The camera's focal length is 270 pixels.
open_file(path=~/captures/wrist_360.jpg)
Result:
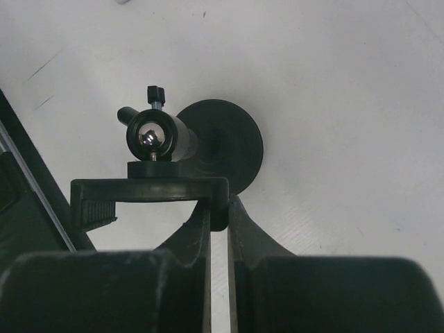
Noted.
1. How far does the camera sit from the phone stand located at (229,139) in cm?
29.6 cm
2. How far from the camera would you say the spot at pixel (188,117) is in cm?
30.2 cm
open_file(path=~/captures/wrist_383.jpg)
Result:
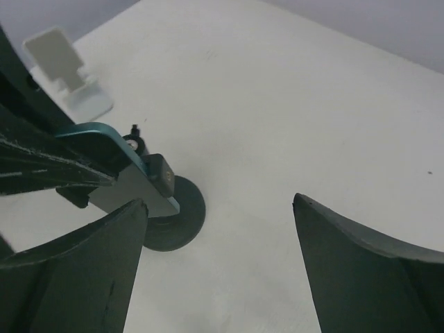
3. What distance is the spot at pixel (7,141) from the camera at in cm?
15.3 cm
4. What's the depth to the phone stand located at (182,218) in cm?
37.0 cm
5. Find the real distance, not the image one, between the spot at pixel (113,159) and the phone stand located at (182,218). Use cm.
19.9 cm
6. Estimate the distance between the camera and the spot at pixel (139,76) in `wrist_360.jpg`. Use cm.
32.6 cm
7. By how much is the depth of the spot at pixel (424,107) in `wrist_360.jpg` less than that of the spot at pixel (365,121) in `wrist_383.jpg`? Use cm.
18.4 cm
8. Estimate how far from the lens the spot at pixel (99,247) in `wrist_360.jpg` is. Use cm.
33.0 cm
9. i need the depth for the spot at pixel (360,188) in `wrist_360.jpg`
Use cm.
28.3 cm
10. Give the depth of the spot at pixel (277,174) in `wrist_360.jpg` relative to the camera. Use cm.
29.7 cm
